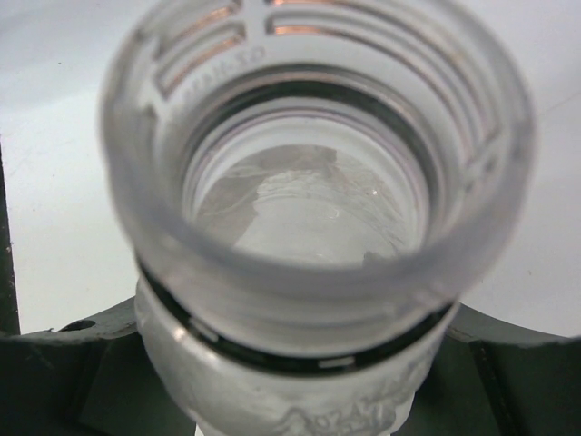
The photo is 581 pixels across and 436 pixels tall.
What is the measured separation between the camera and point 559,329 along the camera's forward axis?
0.201m

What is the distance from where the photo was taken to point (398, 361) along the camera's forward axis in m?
0.097

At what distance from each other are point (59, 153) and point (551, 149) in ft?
1.115

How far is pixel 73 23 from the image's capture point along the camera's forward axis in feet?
0.937

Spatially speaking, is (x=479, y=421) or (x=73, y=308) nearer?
(x=479, y=421)

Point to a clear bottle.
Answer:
(309, 182)

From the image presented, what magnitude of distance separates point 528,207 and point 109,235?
0.270m

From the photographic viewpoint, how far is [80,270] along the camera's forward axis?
223mm

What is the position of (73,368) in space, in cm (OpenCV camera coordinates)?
(-3.1, 2.1, 4.9)

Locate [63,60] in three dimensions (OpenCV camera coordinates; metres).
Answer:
(-0.181, -0.125, 0.275)

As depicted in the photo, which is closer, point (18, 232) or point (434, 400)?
point (434, 400)

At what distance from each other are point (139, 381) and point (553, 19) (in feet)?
1.170

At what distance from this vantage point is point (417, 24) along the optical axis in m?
0.264

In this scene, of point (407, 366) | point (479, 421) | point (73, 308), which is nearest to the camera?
point (479, 421)

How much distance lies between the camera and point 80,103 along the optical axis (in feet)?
0.859

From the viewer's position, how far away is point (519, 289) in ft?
0.683

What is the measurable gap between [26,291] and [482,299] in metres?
0.279

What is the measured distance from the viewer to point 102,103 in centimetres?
26.1
